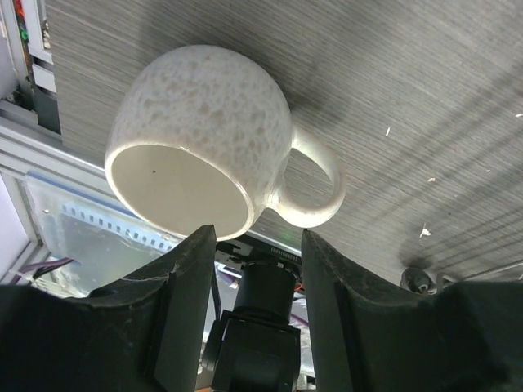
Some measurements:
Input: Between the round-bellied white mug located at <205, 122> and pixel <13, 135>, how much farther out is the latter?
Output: 6.2 inches.
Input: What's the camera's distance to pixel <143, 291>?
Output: 2.9 inches.
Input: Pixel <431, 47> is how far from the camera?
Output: 6.3 inches.
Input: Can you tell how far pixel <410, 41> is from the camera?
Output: 6.3 inches.
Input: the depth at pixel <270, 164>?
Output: 6.1 inches.
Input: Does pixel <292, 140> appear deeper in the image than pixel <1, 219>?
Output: No.
